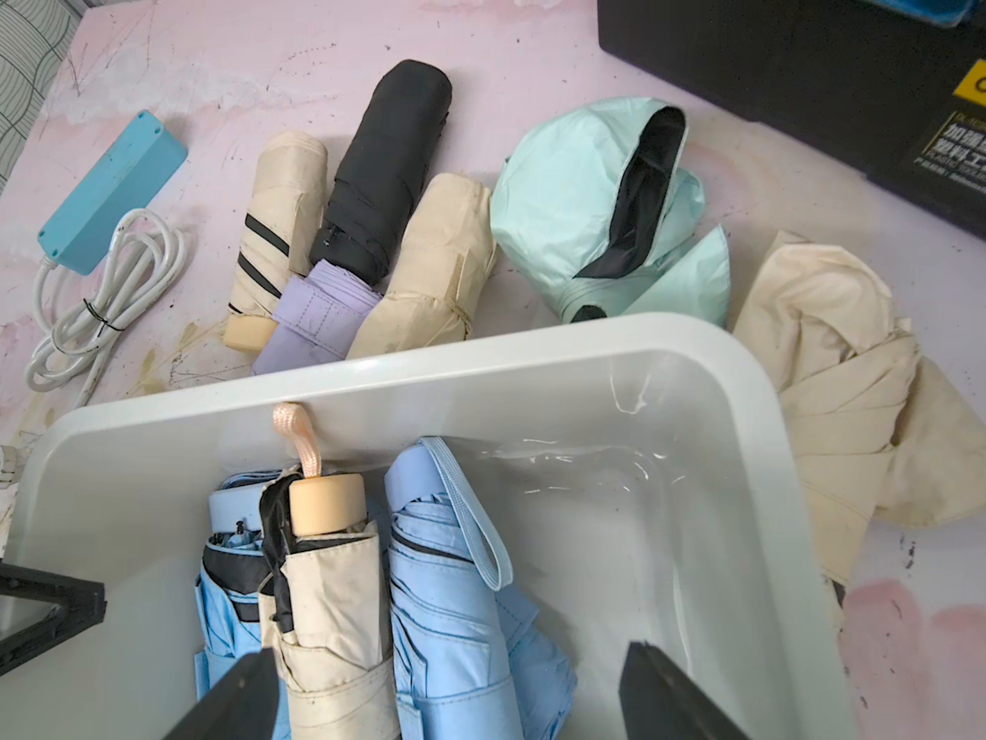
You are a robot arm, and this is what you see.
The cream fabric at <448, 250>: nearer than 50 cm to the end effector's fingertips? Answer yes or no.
yes
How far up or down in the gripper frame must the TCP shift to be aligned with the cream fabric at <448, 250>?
up by 4.2 cm
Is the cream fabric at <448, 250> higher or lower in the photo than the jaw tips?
higher
